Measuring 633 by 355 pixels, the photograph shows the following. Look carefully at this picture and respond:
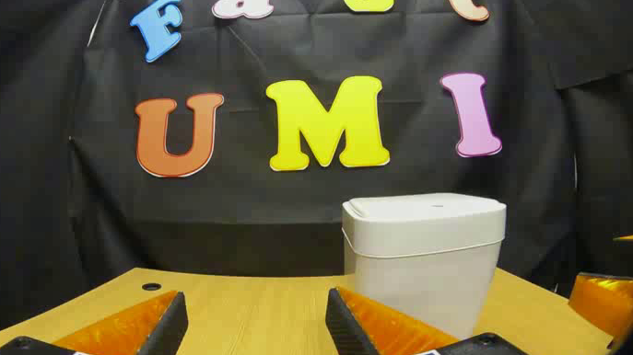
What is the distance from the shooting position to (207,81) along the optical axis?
2.595 feet

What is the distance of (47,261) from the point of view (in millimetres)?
557

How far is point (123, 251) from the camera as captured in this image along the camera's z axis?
729 millimetres

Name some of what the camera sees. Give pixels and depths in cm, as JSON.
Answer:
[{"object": "garbage bin", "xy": [425, 257], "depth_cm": 27.9}, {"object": "bench", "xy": [248, 331], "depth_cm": 45.1}]

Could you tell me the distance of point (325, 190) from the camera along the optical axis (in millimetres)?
768

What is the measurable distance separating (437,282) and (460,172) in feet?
1.926

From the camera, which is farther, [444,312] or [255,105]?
[255,105]

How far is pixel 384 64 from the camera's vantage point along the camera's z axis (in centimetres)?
81.7

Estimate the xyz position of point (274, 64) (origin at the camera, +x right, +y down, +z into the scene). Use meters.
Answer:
(-0.115, -0.380, 0.811)

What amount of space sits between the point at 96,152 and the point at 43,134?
19.4cm

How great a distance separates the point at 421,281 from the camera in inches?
11.08

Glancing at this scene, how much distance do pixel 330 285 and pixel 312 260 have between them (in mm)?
94

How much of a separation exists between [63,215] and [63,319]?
465 mm

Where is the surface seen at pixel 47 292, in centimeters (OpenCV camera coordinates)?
(-76.5, 40.8, 52.9)

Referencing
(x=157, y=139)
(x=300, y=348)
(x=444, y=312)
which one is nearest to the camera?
(x=444, y=312)

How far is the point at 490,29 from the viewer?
0.786 metres

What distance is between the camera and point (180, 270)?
0.738 meters
